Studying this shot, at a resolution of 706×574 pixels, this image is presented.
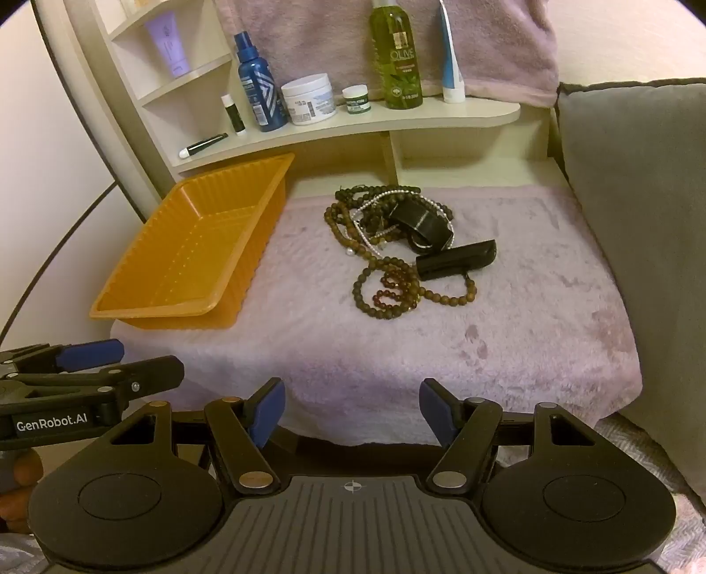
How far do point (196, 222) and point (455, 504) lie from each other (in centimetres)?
53.5

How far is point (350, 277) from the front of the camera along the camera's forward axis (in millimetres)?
331

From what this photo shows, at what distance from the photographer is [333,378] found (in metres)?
0.28

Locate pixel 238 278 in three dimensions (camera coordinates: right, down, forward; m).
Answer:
(-0.116, -0.030, 0.325)

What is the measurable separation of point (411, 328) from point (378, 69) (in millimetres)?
312

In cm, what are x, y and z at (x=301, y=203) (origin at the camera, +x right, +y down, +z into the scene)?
(-7.1, -14.4, 44.0)

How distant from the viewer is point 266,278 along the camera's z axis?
357 millimetres

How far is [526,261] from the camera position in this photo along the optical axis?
29.3 cm

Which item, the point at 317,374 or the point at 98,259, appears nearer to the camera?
the point at 317,374

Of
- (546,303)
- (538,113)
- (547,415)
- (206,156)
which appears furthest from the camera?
(206,156)

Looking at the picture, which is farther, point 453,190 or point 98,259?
point 98,259

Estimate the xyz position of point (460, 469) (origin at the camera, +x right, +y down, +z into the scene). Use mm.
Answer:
(22, 33, 59)

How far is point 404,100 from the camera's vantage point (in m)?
0.34

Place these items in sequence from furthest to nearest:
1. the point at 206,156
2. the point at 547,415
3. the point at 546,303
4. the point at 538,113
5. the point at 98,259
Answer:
the point at 98,259, the point at 206,156, the point at 538,113, the point at 546,303, the point at 547,415

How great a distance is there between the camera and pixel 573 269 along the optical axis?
0.894ft

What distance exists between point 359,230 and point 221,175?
23.9 centimetres

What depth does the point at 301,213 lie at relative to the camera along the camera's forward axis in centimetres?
42.3

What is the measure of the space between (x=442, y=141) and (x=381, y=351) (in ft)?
1.13

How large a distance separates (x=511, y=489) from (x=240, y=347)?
0.949 feet

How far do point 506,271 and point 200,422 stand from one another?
28.9 centimetres

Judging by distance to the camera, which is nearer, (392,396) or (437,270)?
(392,396)

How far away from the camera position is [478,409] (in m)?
0.09

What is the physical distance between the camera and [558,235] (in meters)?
0.30
